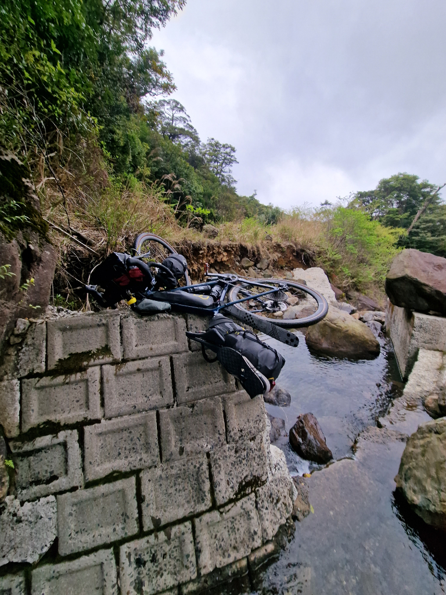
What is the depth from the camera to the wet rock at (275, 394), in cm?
337.9
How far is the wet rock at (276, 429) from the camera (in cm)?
285.7
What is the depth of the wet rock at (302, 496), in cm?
209.2
